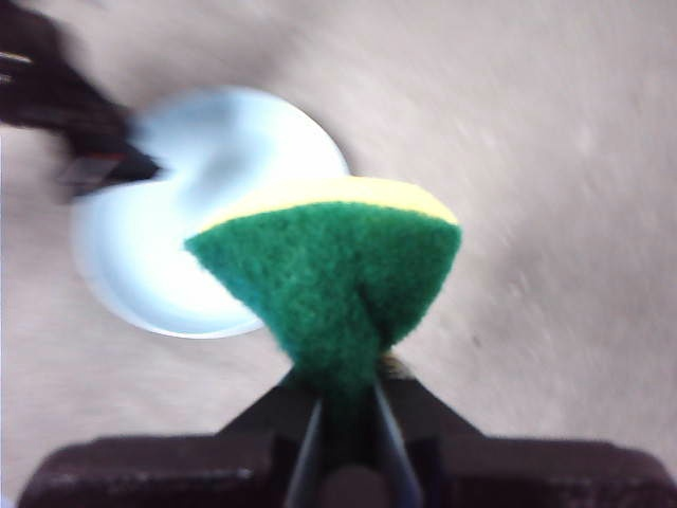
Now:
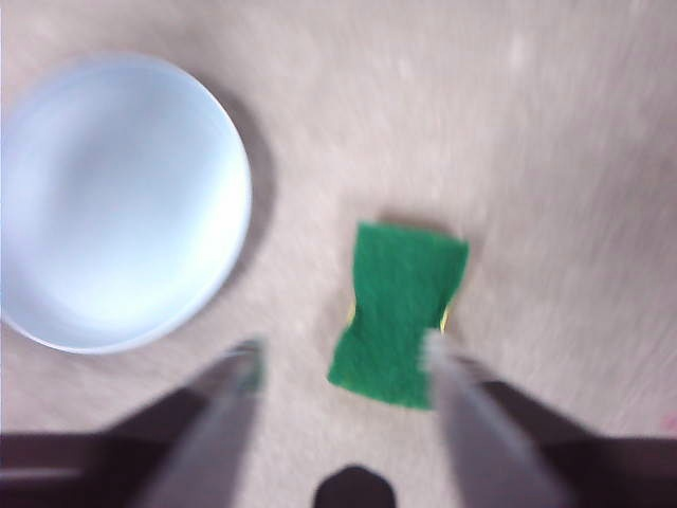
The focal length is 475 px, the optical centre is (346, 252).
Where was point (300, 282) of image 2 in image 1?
hidden
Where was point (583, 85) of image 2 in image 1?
[639, 175]
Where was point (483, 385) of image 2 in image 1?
on the gripper
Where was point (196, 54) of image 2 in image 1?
[307, 98]
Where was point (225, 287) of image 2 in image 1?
hidden
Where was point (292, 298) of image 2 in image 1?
hidden
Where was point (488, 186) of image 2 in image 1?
[551, 246]
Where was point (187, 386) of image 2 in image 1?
on the gripper
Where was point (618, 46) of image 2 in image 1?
[670, 148]
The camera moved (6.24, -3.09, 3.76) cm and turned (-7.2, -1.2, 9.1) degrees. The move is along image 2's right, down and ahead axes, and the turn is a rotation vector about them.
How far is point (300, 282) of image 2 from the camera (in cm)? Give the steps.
Match in image 1: hidden, so can't triangulate
Depth by eye: about 32.2 cm
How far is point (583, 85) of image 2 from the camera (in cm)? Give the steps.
Match in image 1: (639, 175)
Lens distortion: small
Corrected for the turn = (639, 175) rotated by (7.2, 1.2, -9.1) degrees = (642, 62)
Disparity in x = 642 - 583 = 59 px
Pixels from centre = 642 - 346 = 296 px
Depth = (focal length * move right - pixels from centre * move ahead) / disparity = (475 * 6.24 - 296 * 3.76) / 59 = (2964 - 1112.96) / 59 = 1851.04 / 59 = 31.4 cm
